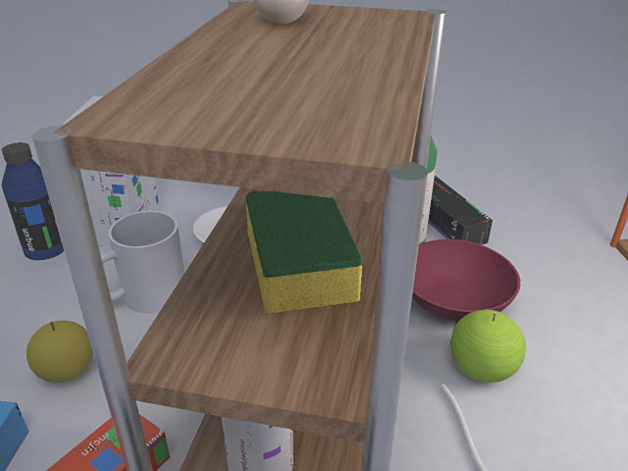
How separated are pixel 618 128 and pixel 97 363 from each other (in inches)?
41.83

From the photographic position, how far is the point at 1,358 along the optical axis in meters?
0.607

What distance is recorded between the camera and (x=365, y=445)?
33.2 cm

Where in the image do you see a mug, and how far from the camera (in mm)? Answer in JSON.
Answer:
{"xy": [145, 264], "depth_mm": 628}

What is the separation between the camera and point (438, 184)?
0.837 m

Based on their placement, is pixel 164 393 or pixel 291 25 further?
pixel 291 25

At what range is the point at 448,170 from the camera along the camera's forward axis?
955mm

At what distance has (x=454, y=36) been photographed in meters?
1.589

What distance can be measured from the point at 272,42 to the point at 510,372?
0.373m

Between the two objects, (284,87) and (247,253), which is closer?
(284,87)

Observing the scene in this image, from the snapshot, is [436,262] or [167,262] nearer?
[167,262]

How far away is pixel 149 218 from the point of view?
0.678 m

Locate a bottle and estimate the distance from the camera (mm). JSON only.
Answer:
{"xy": [29, 203], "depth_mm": 702}

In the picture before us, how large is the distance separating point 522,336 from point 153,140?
428 millimetres

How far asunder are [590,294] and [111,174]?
587mm

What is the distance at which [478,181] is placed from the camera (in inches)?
36.46

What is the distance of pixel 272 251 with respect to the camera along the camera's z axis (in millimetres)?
399

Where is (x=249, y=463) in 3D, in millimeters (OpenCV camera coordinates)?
(-48, 170, 441)

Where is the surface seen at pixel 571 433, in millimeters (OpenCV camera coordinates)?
(234, 179, 536)
